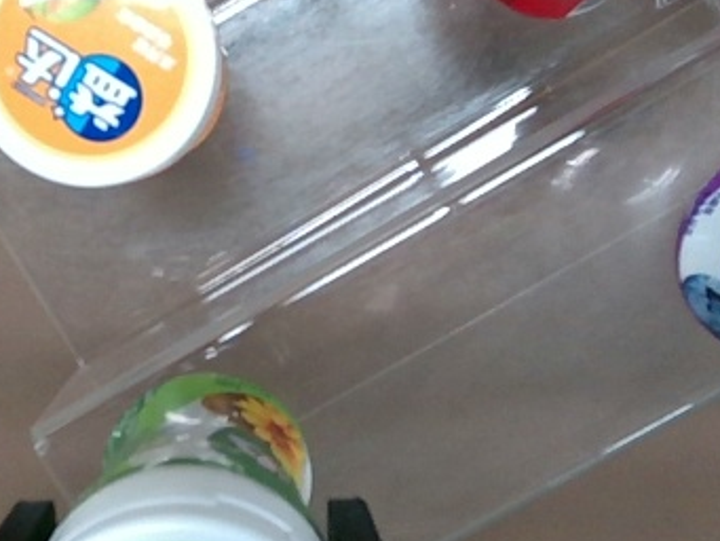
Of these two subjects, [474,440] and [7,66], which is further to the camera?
[474,440]

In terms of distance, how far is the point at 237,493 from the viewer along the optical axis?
0.423ft

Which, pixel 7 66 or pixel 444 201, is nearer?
pixel 7 66

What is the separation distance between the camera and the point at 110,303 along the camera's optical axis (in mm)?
342

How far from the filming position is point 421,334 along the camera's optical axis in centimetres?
20.8

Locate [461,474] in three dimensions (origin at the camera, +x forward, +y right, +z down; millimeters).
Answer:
(215, 25, 52)

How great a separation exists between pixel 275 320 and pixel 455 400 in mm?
50

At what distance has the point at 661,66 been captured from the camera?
20.2 centimetres

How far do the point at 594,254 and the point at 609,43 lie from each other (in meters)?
0.158

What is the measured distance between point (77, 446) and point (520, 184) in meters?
0.128

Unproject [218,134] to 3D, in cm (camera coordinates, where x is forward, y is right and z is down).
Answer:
(33.3, -5.9, -5.7)

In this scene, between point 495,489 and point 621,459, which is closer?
point 495,489

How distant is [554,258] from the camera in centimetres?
20.7

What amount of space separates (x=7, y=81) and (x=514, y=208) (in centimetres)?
12.1

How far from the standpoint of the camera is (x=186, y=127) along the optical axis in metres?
0.170

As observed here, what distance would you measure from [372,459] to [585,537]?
20.5 cm

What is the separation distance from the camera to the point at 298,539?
5.00 inches

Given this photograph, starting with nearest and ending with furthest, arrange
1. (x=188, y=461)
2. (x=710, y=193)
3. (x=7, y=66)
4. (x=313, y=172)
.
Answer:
1. (x=188, y=461)
2. (x=7, y=66)
3. (x=710, y=193)
4. (x=313, y=172)

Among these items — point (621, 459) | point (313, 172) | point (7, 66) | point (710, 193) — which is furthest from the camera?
point (621, 459)

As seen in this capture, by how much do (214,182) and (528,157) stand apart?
0.169 meters

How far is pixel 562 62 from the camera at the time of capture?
1.113 ft

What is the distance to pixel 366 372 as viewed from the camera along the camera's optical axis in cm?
20.8

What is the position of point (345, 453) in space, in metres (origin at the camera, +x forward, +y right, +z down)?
(0.211, -0.004, 0.047)
